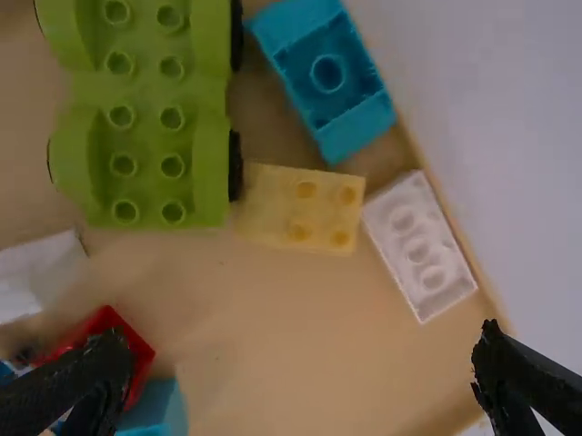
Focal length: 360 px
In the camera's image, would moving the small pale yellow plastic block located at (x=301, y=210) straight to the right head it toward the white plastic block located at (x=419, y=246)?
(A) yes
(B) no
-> (A)
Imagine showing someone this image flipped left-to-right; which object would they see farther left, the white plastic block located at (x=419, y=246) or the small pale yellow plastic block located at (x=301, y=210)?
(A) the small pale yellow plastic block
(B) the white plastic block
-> (B)
